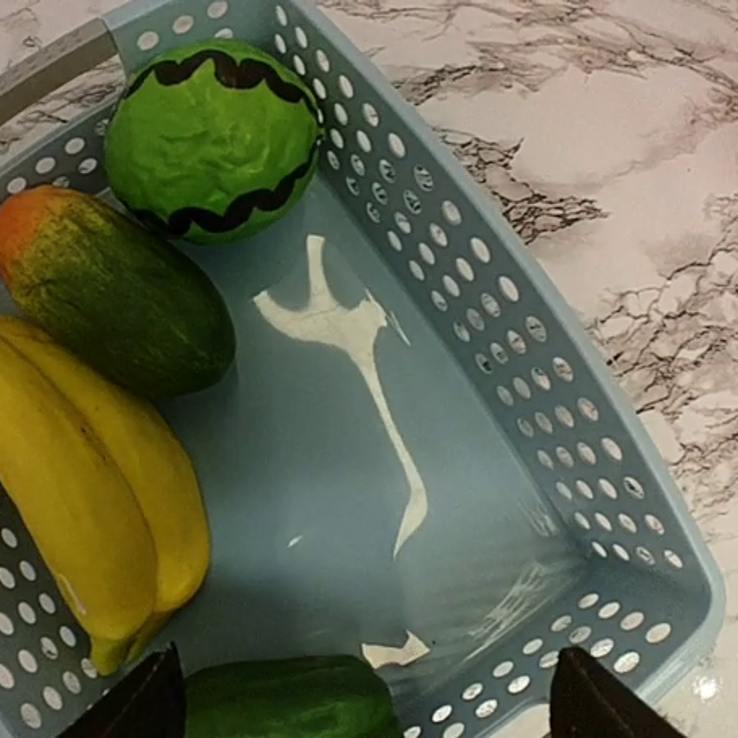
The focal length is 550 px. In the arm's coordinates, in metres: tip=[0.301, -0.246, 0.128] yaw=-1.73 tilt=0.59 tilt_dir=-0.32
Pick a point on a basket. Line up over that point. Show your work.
Basket: pixel (442, 497)
Spot straight below the gripper: (336, 578)
Offset right in the picture ≈ 0.044 m
Offset up in the picture ≈ 0.031 m
Picture right, in the arm's axes = (cos(yaw), sin(yaw)) = (cos(-1.73), sin(-1.73)) = (-0.159, -0.987)
Picture up, in the arm's axes = (-sin(yaw), cos(yaw)) = (0.987, -0.159)
Move = offset right × picture right + offset up × picture up = 0.044 × (-0.159, -0.987) + 0.031 × (0.987, -0.159) = (0.024, -0.048) m
Goal = tip + move = (0.301, -0.246) + (0.024, -0.048) = (0.325, -0.294) m
Distance to move = √(0.024² + (-0.048)²) = 0.054 m
Lined up before moving (within 0.02 m)? 0.054 ≥ 0.02, so no
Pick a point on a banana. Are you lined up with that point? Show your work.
Banana: pixel (68, 489)
Spot straight below the gripper: (336, 578)
Offset right in the picture ≈ -0.083 m
Offset up in the picture ≈ 0.036 m
Picture right, in the arm's axes = (cos(yaw), sin(yaw)) = (cos(-1.73), sin(-1.73)) = (-0.159, -0.987)
Picture up, in the arm's axes = (-sin(yaw), cos(yaw)) = (0.987, -0.159)
Move = offset right × picture right + offset up × picture up = -0.083 × (-0.159, -0.987) + 0.036 × (0.987, -0.159) = (0.049, 0.076) m
Goal = tip + move = (0.301, -0.246) + (0.049, 0.076) = (0.350, -0.170) m
Distance to move = √(0.049² + 0.076²) = 0.090 m
Lined up (within 0.02 m)? 0.090 ≥ 0.02, so no
